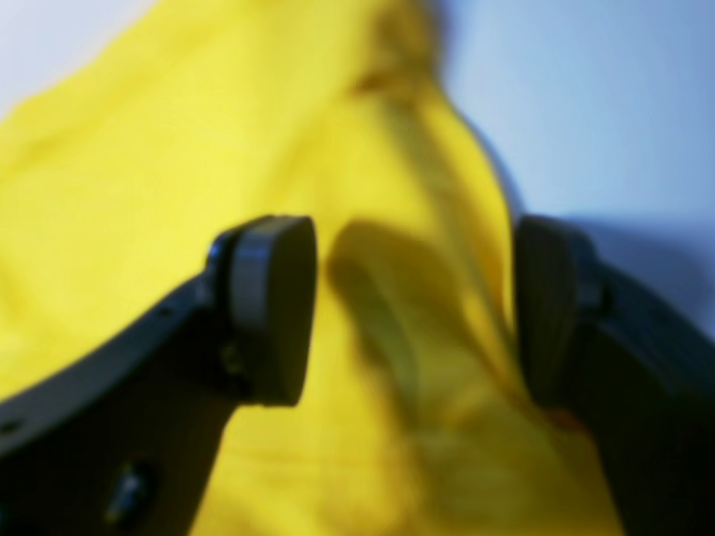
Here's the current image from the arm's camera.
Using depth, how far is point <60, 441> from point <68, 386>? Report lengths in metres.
0.010 meters
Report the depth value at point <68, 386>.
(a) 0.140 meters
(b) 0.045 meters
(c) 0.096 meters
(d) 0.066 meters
d
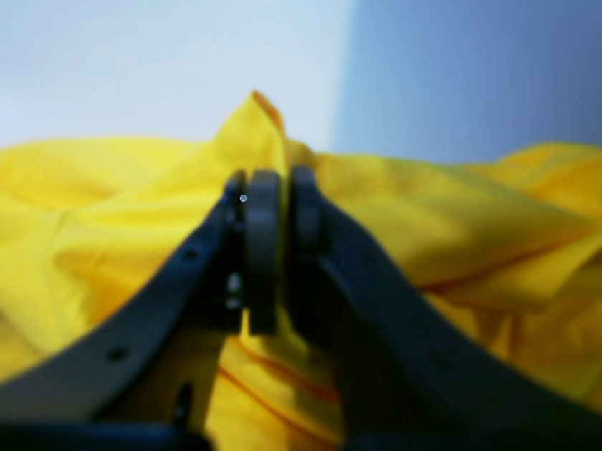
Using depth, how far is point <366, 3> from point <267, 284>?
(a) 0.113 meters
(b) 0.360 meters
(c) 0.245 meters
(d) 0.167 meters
c
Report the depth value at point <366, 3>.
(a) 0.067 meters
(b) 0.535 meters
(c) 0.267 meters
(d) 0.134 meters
c
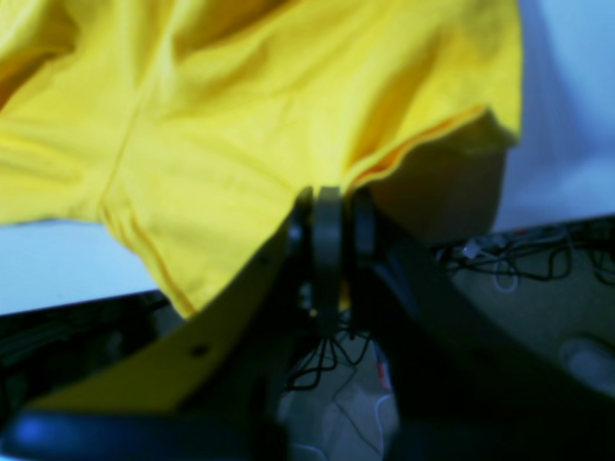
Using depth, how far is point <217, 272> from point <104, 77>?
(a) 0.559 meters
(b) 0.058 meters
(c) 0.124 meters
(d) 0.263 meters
c
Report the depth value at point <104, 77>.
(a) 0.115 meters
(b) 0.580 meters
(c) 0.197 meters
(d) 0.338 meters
c
